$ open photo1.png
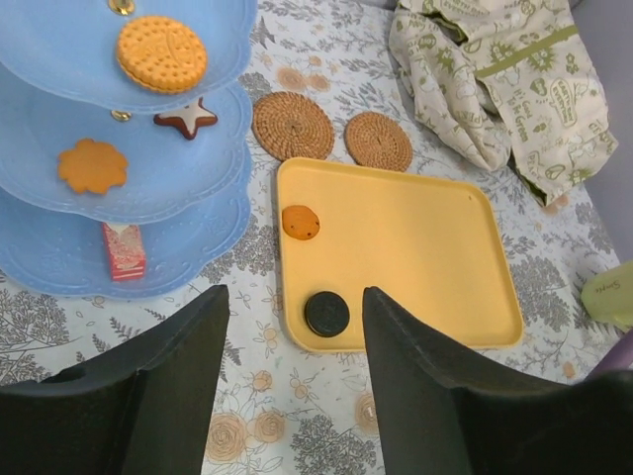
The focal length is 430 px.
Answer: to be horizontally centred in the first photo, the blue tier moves right.
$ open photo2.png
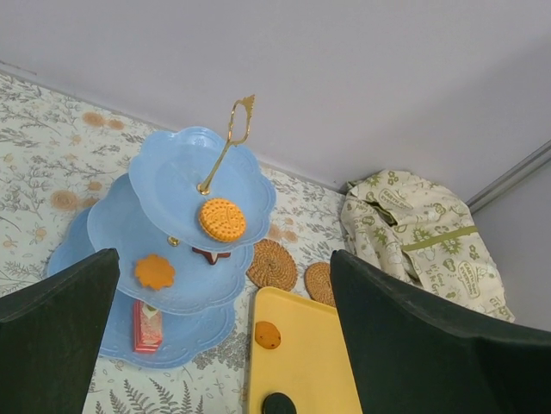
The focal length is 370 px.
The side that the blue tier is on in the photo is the left.
